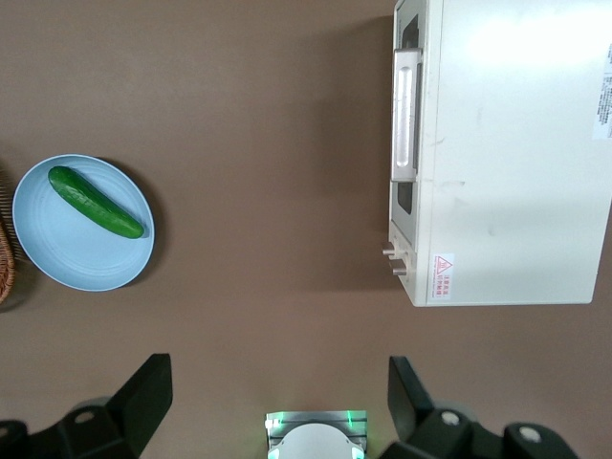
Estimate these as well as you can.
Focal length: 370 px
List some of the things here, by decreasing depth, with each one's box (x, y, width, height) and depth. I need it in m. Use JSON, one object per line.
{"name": "light blue plate", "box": [13, 154, 141, 138], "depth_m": 0.616}
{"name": "brown wicker basket", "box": [0, 221, 15, 82], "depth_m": 0.598}
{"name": "green cucumber", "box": [48, 166, 96, 73], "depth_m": 0.555}
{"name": "white toaster oven", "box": [383, 0, 229, 306], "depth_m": 0.378}

